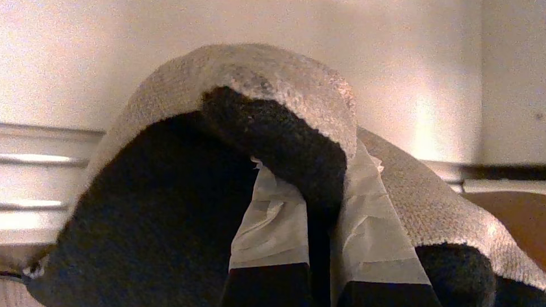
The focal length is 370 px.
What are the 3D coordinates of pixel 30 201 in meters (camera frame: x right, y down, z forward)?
(-0.260, 0.052, 0.394)

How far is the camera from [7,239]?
392 millimetres

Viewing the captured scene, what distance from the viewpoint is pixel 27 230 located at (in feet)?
1.296

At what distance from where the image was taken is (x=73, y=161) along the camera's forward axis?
406 mm

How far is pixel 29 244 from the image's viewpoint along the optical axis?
407 millimetres

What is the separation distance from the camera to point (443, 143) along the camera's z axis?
60.6cm

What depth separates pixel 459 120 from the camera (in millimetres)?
613

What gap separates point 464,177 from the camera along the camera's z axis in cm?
60.6

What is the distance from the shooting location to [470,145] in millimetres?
624

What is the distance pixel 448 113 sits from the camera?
61.2 centimetres
